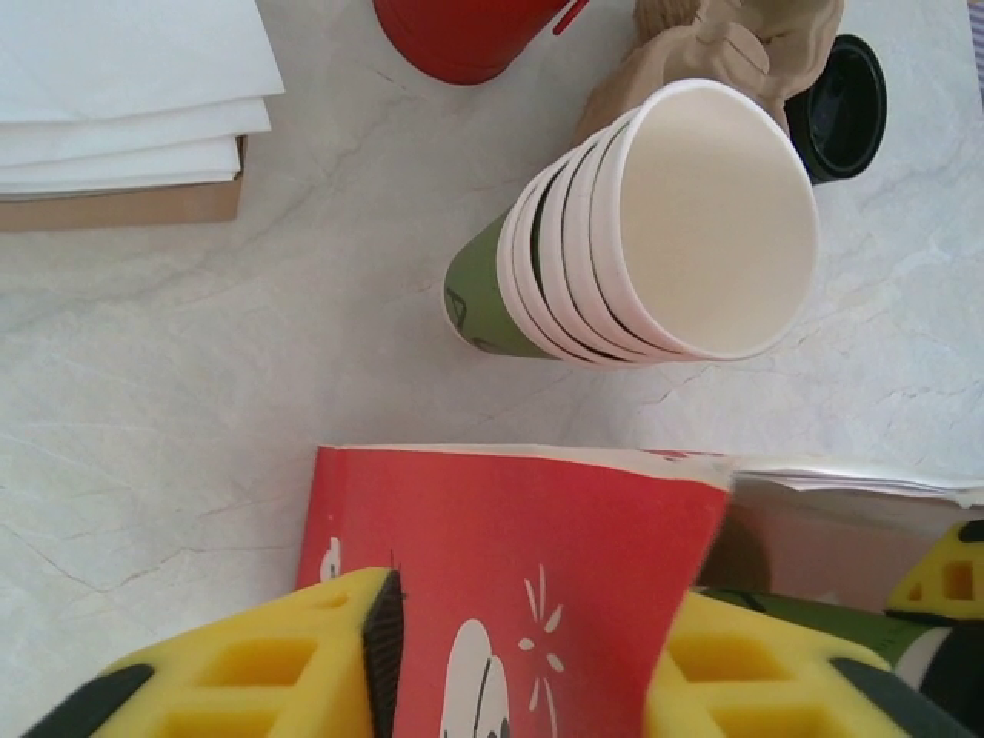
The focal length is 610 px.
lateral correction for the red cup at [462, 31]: left
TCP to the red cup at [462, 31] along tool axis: 11 inches
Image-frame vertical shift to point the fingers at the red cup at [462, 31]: up
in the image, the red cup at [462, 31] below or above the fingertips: above
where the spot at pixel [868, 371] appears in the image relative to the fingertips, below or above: above
